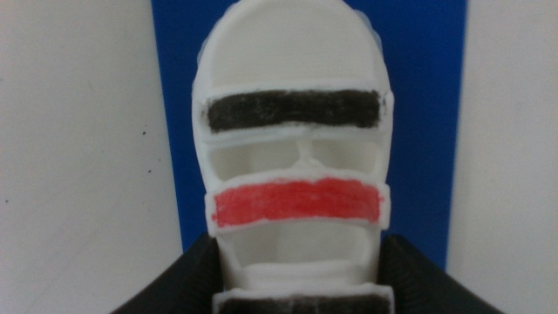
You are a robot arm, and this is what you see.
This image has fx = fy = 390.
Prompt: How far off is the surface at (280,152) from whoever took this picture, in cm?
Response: That's 9.0 centimetres.

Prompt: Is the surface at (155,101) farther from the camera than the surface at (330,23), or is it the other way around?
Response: The surface at (155,101), I'd say.

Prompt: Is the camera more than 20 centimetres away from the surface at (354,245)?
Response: No

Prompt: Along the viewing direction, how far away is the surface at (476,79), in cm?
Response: The surface at (476,79) sits about 12.9 centimetres away.

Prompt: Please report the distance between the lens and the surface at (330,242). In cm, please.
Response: 8.8 centimetres.

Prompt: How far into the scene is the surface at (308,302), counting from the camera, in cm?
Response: I'd estimate 8.3 centimetres.

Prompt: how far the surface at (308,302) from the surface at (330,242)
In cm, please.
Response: Best guess: 1.4 centimetres.

